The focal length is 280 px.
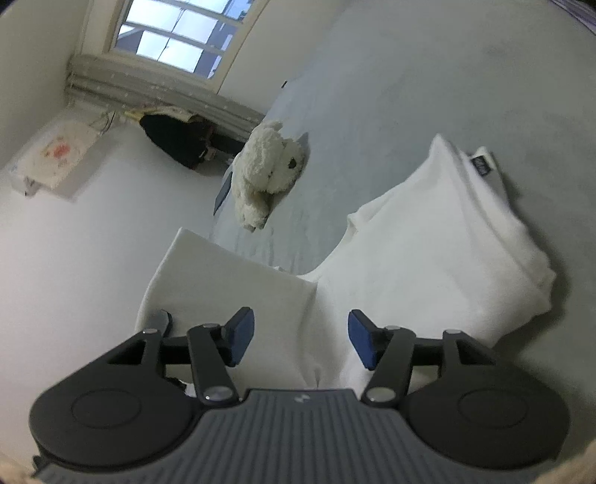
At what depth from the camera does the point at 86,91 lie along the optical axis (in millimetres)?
1814

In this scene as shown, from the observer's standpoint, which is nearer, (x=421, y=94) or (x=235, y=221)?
(x=421, y=94)

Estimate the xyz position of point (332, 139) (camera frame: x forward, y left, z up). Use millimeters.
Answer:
(420, -51, 173)

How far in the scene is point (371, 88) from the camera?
14.14 inches

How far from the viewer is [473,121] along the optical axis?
175 mm

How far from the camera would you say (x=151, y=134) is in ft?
6.932

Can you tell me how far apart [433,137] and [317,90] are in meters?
0.507

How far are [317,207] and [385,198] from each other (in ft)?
0.542

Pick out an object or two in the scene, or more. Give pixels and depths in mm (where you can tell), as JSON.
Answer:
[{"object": "white garment", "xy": [428, 261]}, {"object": "bed", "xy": [447, 93], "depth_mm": 210}]

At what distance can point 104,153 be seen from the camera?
190.8cm

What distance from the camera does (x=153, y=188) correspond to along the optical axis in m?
2.058

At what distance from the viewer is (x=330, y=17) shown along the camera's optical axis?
160.9 cm

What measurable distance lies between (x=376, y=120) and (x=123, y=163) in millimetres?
2410

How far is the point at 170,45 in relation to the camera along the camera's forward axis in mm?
1854

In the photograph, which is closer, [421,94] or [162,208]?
[421,94]

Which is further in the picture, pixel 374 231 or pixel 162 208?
pixel 162 208

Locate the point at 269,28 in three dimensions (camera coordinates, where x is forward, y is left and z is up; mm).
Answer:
(1715, 257, 1776)

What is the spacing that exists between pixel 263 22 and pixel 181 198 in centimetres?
164.7
